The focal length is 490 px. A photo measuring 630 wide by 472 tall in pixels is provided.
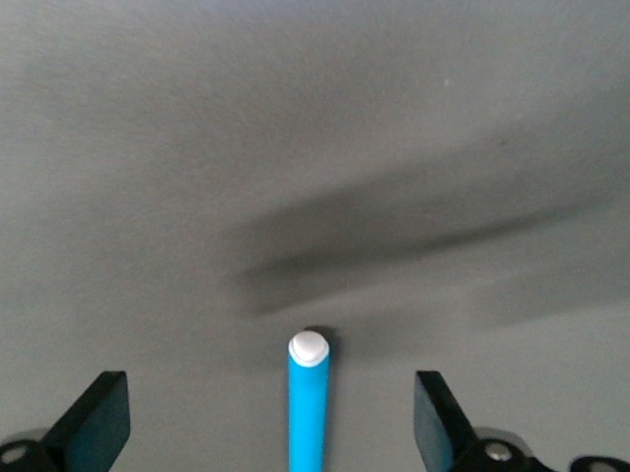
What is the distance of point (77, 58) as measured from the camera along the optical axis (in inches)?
5.21

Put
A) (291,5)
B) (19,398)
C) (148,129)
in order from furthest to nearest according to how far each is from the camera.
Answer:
(19,398)
(148,129)
(291,5)

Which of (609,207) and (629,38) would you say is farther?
(609,207)

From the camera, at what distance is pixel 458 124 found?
140 mm

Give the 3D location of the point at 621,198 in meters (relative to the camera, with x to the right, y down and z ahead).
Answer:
(0.093, -0.011, 0.151)

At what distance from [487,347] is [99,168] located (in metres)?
0.154

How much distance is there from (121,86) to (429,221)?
0.103 metres

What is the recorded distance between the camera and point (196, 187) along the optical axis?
15.5cm

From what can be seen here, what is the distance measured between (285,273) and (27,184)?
92mm

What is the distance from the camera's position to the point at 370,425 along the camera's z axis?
0.220 metres

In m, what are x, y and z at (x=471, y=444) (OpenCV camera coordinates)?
(0.035, 0.047, 0.113)

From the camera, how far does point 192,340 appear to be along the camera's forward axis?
19.4 cm

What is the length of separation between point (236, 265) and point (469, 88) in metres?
0.094

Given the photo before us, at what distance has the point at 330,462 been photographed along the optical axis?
0.237 meters

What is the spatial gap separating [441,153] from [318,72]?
43 mm

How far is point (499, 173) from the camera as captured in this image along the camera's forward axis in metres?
0.148

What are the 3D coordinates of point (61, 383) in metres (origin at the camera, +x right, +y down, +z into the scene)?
(-0.113, 0.065, 0.214)

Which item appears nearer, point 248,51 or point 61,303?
point 248,51

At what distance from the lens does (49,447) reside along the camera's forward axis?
0.368 feet

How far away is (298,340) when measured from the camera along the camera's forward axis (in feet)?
0.593

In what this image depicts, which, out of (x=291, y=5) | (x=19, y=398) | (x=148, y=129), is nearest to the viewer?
(x=291, y=5)

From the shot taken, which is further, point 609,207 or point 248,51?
point 609,207

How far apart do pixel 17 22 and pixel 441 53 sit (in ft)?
0.380
